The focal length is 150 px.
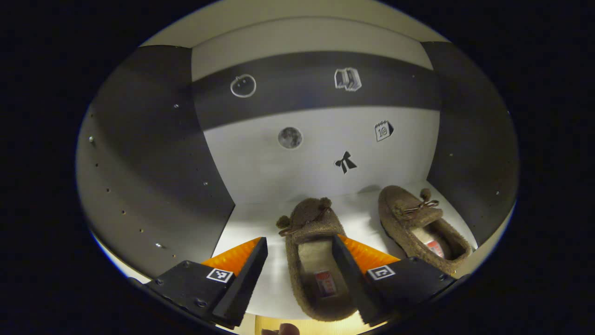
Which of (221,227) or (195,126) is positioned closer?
(195,126)

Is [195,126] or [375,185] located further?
[375,185]

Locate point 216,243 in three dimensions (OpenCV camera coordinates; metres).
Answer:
(-0.151, 0.157, 0.216)

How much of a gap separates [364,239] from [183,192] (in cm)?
28.9

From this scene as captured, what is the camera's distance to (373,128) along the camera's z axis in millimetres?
225

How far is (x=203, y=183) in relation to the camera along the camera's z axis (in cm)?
22.5

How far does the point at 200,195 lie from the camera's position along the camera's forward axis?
211mm

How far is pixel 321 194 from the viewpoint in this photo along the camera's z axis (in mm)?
298

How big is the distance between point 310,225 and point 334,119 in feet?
0.589

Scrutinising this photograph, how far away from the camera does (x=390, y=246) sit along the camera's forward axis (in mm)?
165

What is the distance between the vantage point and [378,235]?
19.2cm

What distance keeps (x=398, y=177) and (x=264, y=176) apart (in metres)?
0.290

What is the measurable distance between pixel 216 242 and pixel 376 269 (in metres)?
0.268

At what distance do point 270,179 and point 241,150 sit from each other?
0.083 m

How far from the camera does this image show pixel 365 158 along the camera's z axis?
0.255 meters

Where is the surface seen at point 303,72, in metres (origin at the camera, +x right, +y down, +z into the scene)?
(0.009, -0.165, 0.179)

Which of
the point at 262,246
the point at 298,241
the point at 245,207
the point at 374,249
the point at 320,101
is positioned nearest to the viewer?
the point at 374,249

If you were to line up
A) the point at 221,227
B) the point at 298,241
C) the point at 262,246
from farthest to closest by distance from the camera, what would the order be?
1. the point at 221,227
2. the point at 298,241
3. the point at 262,246

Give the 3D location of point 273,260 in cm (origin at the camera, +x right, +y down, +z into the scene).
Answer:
(-3.5, 15.5, 18.3)

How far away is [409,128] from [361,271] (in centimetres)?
28.6

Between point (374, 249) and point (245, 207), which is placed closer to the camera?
point (374, 249)

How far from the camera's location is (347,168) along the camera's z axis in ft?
0.872

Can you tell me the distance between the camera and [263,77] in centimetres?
18.2
